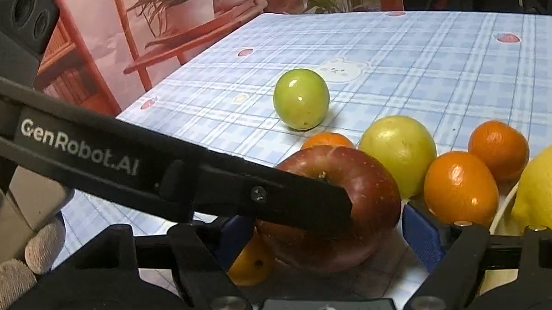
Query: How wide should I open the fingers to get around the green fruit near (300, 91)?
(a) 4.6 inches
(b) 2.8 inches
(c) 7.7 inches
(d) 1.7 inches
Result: (d) 1.7 inches
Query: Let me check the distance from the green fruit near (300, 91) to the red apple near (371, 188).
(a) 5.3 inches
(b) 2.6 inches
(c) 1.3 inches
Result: (a) 5.3 inches
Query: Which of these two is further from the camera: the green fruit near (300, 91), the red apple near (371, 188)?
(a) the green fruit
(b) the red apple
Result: (a) the green fruit
